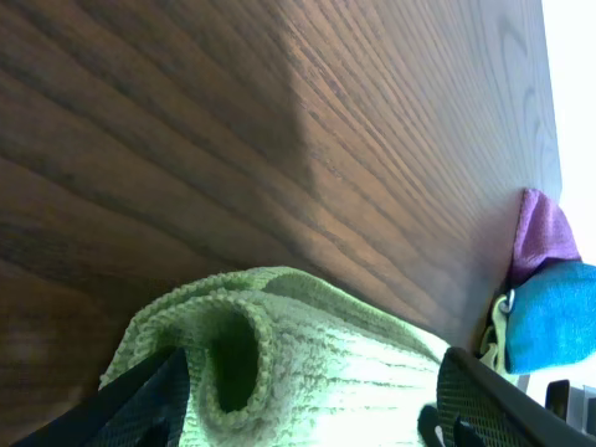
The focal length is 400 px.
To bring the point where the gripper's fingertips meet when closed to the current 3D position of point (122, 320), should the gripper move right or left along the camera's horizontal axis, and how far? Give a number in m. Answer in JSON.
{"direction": "left", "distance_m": 0.046}

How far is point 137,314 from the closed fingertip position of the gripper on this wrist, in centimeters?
4.4

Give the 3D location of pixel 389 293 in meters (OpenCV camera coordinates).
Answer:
(0.052, 0.040, 0.226)

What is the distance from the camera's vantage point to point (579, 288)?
45.5cm

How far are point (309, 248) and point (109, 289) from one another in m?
0.079

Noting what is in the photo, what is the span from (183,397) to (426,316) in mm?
224

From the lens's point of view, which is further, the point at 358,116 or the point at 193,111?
the point at 358,116

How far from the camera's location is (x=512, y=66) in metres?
0.353

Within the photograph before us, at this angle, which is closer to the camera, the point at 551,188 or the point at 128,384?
the point at 128,384

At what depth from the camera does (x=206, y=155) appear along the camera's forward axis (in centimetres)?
11.2

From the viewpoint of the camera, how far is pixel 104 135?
90 mm

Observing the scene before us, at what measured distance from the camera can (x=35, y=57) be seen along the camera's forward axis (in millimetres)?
77

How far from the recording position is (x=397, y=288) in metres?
0.234

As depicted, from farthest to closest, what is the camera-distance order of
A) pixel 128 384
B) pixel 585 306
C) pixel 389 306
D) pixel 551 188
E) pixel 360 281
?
1. pixel 551 188
2. pixel 585 306
3. pixel 389 306
4. pixel 360 281
5. pixel 128 384

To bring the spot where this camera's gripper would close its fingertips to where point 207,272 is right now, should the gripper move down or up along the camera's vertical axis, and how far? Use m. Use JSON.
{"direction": "up", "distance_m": 0.019}

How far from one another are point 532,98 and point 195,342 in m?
0.486

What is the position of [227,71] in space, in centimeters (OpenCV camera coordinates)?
(-1.9, -4.2, 11.2)

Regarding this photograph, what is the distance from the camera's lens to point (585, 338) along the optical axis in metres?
0.436

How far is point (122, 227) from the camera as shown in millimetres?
97

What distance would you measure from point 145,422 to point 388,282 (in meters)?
0.165

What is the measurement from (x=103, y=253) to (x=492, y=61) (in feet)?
1.034

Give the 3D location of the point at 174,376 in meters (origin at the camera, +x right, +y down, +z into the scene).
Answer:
(-0.027, 0.034, 0.090)

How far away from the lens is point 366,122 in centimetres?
17.5

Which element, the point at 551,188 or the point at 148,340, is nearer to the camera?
the point at 148,340

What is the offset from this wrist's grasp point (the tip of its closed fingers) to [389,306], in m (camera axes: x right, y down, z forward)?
(0.050, 0.013, 0.134)

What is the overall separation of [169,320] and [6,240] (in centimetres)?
3.6

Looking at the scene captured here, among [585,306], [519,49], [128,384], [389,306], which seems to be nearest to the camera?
[128,384]
